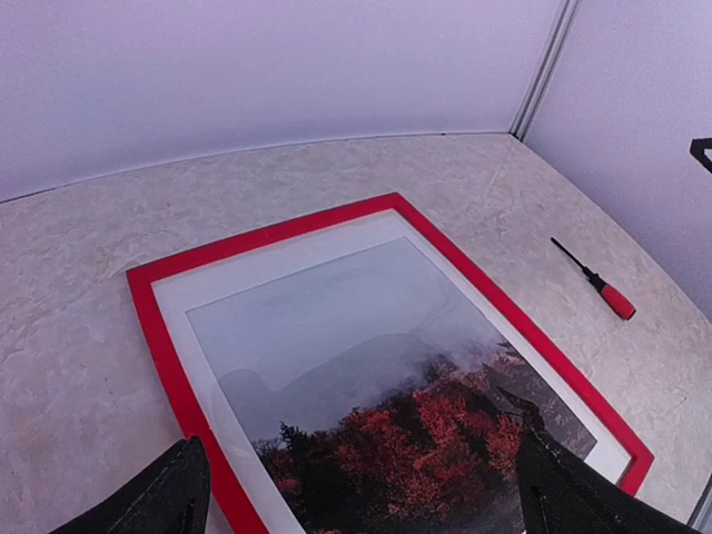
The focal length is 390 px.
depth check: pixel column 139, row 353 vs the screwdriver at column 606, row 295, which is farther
The screwdriver at column 606, row 295

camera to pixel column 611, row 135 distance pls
66.1 cm

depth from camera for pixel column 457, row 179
59.4 cm

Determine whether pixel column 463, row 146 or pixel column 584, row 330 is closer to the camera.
Pixel column 584, row 330

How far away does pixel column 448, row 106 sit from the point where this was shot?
70.8 cm

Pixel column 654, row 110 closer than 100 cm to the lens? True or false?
True

